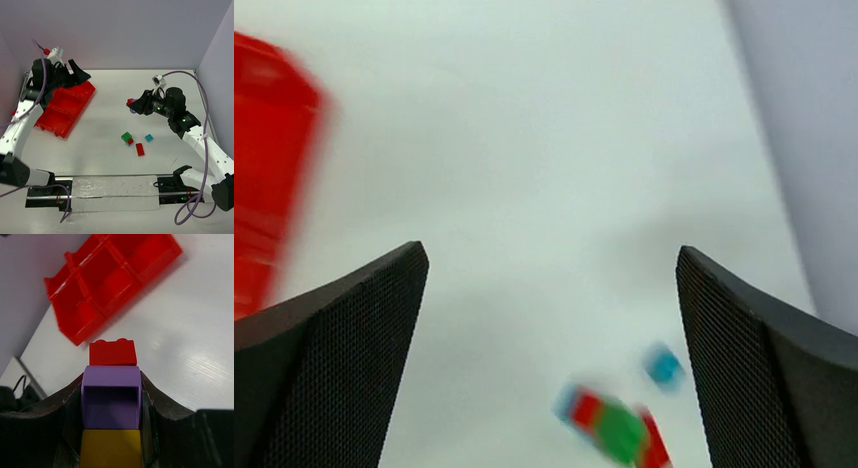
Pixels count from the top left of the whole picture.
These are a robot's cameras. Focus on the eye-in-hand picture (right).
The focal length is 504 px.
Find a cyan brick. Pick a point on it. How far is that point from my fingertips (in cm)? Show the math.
Where the fingertips would meet: at (548, 252), depth ~ 14.9 cm
Cyan brick: at (663, 367), depth ~ 55.5 cm
Ahead = object depth - fingertip depth = 55.5 - 14.9 = 40.6 cm
Right of the fingertips ~ 11.1 cm
Down from the fingertips ~ 17.6 cm
Distance = sqrt(ahead**2 + right**2 + down**2) = sqrt(40.6**2 + 11.1**2 + 17.6**2) = 45.6 cm
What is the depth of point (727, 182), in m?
0.724
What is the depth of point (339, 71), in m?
0.435
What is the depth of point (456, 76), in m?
0.502
